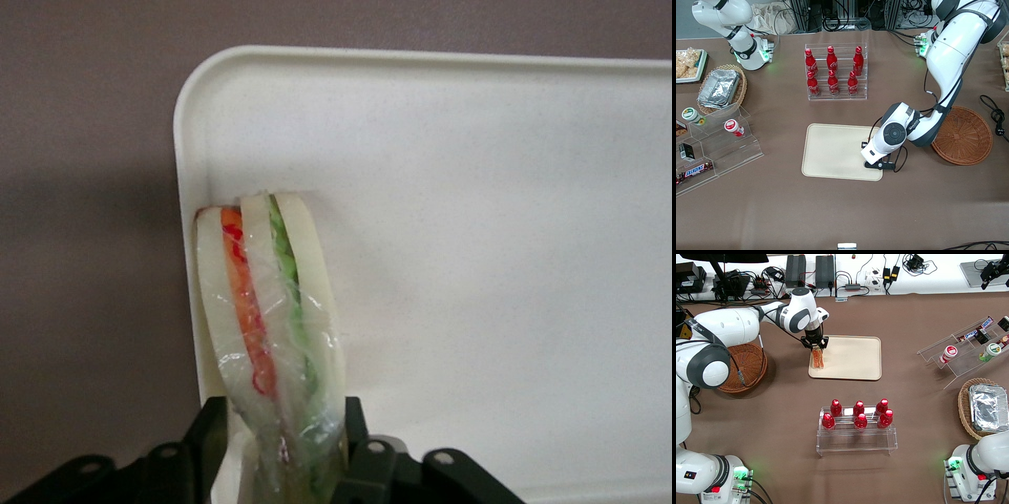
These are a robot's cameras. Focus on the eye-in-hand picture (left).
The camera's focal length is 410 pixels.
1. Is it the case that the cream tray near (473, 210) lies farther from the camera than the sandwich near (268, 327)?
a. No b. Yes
b. Yes
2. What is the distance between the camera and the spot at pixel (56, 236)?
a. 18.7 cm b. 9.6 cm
a. 18.7 cm
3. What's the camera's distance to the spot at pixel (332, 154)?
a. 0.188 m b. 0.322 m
a. 0.188 m
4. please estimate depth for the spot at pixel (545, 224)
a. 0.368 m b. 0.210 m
b. 0.210 m
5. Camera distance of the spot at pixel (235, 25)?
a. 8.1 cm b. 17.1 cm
b. 17.1 cm
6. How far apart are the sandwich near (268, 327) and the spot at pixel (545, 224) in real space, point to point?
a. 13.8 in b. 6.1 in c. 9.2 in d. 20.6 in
b. 6.1 in
